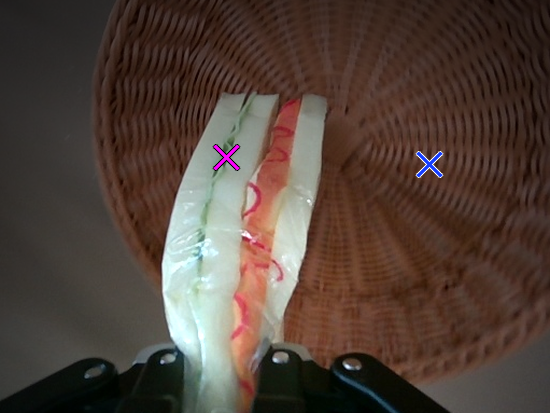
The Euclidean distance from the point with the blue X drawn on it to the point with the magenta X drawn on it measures 144 millimetres.
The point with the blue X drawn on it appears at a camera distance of 252 millimetres.
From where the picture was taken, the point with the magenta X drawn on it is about 161 millimetres away.
